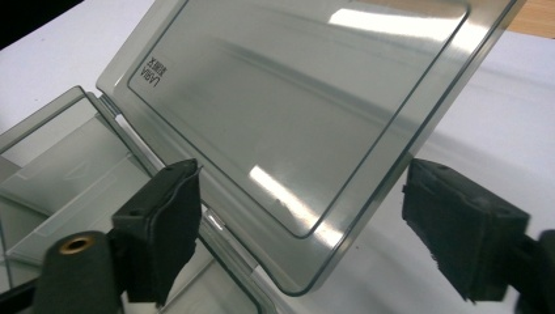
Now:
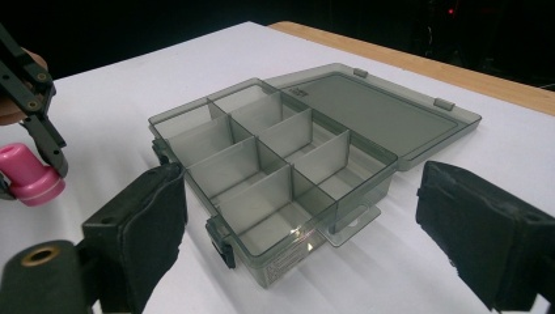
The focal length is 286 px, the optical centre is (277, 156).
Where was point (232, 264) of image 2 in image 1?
out of view
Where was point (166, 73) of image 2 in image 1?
[19, 79]
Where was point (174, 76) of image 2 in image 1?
[27, 82]
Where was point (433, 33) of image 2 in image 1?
out of view
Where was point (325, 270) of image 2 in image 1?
out of view
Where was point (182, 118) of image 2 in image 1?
out of view
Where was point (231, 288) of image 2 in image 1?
out of view
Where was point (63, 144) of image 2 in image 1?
out of view
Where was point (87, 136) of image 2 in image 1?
out of view
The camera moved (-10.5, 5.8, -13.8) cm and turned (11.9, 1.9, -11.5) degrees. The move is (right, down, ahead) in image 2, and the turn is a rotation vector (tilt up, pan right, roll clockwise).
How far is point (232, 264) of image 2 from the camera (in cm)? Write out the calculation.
Match in image 1: out of view, so can't triangulate
Depth by eye ≈ 19.0 cm
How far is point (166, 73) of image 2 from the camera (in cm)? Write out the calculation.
Match in image 1: (19, 79)
Lens distortion: small
Without the rotation = (19, 79) rotated by (-11.9, -1.9, 11.5) degrees = (30, 89)
Shift in x = 30 - 166 = -136 px
Pixels from centre = 30 - 277 = -247 px
Depth = (focal length * move right - pixels from centre * move ahead) / shift = (286 * (-10.5) - (-247) * (-13.8)) / (-136) = (-3003 - 3408.6) / (-136) = -6411.6 / (-136) = 47.1 cm
